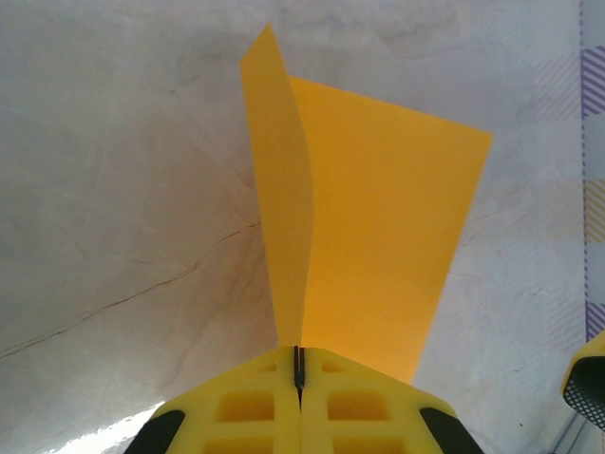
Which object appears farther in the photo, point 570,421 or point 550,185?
point 570,421

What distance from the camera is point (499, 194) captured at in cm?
29.4

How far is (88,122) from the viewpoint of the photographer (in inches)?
4.16

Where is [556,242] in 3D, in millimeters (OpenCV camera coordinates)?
(268, 17, 394)

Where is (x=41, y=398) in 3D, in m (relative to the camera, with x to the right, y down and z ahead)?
(-0.071, 0.046, 0.099)

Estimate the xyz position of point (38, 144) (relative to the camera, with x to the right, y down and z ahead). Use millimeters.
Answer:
(-71, -22, 98)

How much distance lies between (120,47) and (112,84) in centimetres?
1.2

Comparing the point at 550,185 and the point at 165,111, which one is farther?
the point at 550,185

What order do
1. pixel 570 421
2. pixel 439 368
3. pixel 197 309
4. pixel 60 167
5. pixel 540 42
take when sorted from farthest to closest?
pixel 570 421 → pixel 540 42 → pixel 439 368 → pixel 197 309 → pixel 60 167

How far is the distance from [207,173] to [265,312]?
58 millimetres

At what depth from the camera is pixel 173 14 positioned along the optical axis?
12.1 centimetres

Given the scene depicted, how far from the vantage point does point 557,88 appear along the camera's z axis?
0.39m

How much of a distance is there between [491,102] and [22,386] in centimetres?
31.8

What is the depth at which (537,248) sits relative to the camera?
1.161ft

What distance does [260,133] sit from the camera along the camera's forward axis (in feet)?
0.39

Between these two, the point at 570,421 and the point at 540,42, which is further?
the point at 570,421

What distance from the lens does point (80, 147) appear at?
10.4cm

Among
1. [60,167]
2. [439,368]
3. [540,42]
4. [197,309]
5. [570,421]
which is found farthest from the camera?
[570,421]

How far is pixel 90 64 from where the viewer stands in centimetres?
10.6

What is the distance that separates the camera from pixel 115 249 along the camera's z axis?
4.36 inches

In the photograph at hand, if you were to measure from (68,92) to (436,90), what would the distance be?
202 millimetres

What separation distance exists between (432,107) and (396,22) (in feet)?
0.18

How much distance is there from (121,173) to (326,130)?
0.06m
